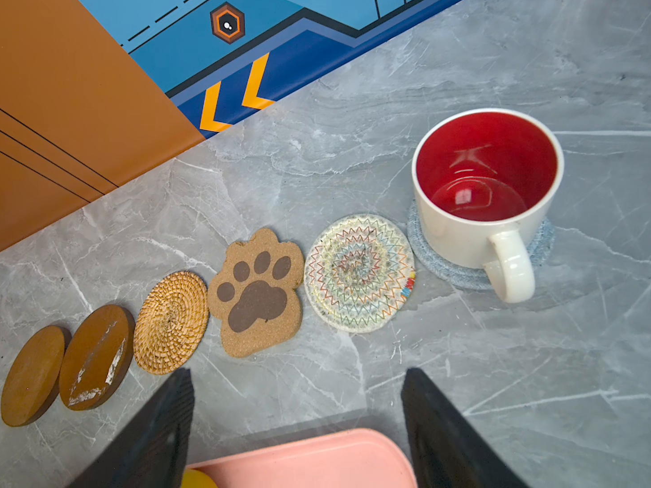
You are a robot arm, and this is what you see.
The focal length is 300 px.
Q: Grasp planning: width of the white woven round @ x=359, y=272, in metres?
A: Approximately 0.106 meters.
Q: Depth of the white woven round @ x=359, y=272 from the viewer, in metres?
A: Approximately 0.278 meters.
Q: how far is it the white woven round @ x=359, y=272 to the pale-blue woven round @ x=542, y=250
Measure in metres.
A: Approximately 0.141 meters.
